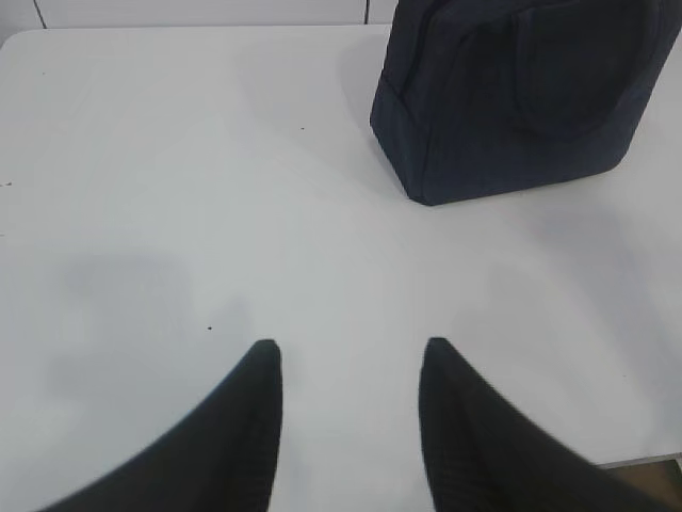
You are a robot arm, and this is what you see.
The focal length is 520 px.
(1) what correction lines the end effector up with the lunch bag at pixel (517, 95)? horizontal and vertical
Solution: right 0.118 meters, then up 0.034 meters
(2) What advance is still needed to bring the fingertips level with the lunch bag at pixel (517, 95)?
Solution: 0.274 meters
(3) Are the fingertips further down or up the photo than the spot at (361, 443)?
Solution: up
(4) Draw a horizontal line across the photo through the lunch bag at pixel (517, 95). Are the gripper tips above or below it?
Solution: below
